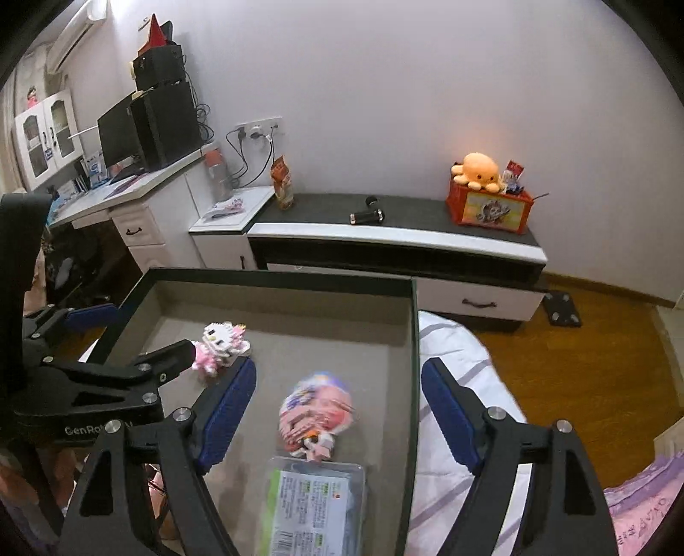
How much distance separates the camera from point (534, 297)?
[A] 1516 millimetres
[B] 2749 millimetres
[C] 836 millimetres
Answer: [C]
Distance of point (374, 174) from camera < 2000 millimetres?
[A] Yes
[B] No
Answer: [A]
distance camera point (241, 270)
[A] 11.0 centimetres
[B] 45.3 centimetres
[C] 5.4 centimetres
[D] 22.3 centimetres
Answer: [D]
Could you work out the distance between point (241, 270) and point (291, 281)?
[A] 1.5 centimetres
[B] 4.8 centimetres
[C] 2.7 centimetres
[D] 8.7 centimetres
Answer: [B]
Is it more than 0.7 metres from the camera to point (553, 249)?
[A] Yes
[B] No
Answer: [A]
